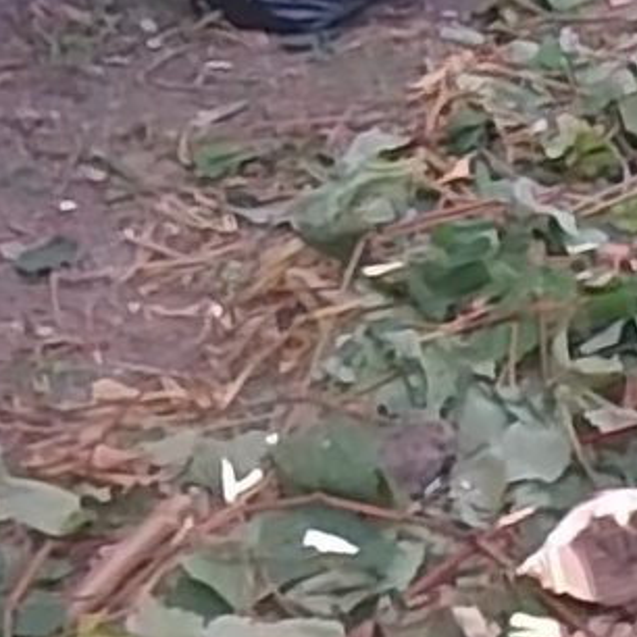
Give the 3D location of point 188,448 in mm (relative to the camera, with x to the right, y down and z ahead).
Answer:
(-102, 104, 1091)

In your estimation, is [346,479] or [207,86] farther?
[207,86]

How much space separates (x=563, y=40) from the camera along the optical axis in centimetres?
173.2

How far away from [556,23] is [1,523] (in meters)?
1.114

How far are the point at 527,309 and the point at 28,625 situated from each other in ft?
1.650

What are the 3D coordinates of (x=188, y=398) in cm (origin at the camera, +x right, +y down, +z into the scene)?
(-10.9, 6.8, 116.4)

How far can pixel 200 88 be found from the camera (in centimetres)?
172.0

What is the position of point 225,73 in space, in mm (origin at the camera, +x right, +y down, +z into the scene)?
(-116, -314, 1767)

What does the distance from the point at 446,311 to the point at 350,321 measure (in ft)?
0.290

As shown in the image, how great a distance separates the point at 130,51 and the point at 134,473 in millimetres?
881

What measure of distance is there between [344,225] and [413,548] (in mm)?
536

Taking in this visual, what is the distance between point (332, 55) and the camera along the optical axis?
1.789 metres

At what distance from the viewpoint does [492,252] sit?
123.4 centimetres

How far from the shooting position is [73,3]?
6.172 ft

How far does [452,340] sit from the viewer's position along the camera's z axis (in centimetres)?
115.5

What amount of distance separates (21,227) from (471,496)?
659 millimetres

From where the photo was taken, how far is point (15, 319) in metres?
1.298

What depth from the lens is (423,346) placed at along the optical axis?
1.131m

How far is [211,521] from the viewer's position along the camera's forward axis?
98.3cm

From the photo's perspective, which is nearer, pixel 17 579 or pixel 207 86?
pixel 17 579
